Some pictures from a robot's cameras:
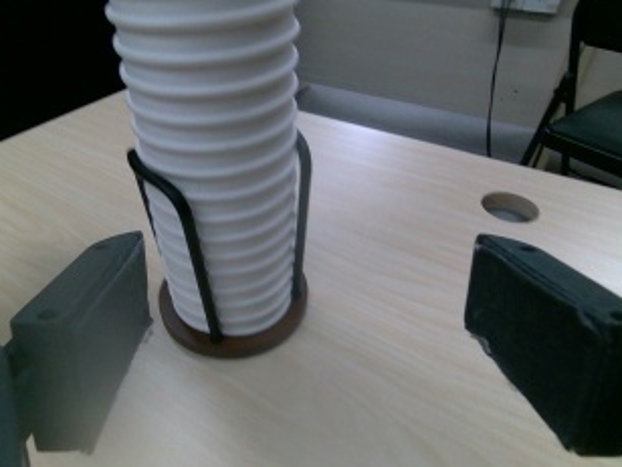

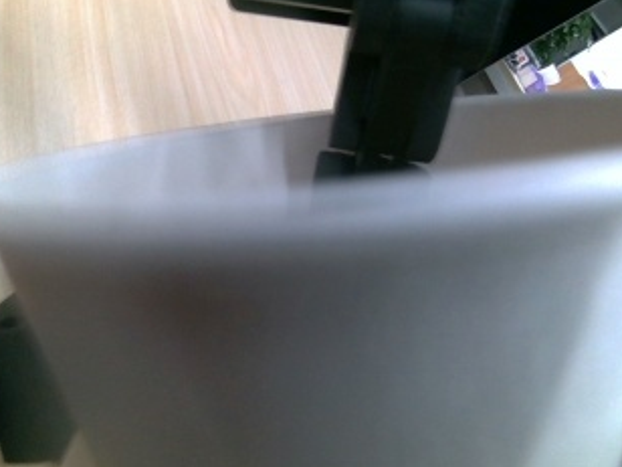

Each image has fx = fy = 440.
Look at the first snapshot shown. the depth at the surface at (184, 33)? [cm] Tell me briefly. Depth: 16.6 cm.
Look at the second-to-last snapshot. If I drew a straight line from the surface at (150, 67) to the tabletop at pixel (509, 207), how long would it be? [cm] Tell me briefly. Straight line: 37.3 cm.
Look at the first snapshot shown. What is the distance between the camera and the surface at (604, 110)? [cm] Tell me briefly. Somewhere near 114.0 cm.
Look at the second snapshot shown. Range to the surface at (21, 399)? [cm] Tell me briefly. Depth: 6.7 cm.
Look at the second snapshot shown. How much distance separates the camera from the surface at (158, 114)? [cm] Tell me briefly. It's about 21.7 cm away.
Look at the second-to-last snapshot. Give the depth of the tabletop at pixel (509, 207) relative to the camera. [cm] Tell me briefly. Its depth is about 44.3 cm.
